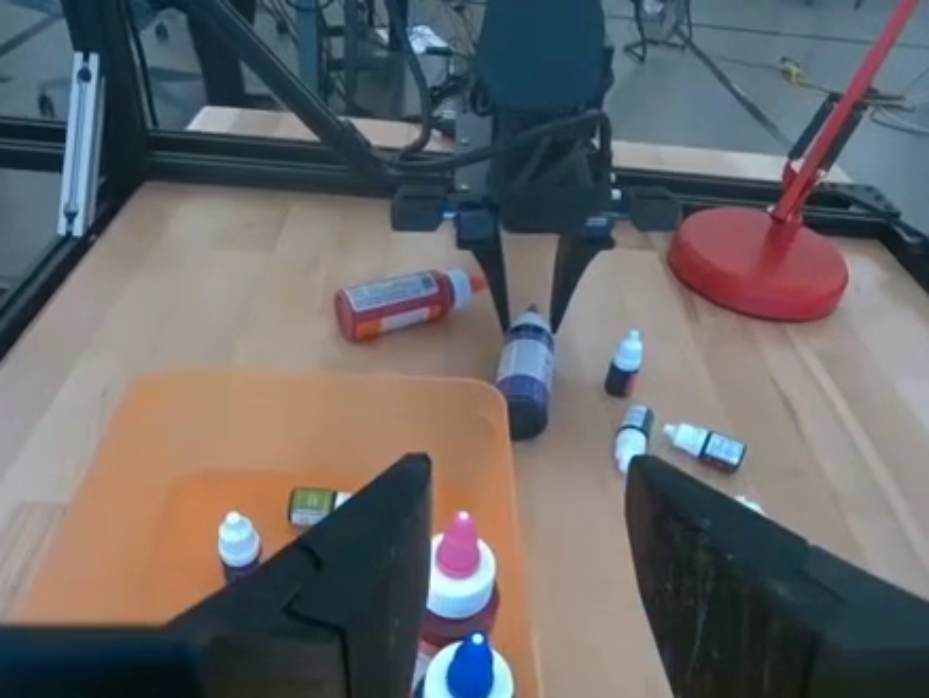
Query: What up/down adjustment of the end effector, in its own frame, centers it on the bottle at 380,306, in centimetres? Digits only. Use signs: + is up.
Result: -6.1
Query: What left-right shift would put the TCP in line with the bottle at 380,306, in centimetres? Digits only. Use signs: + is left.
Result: 7.4
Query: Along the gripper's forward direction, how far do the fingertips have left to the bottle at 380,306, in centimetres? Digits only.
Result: 35.9
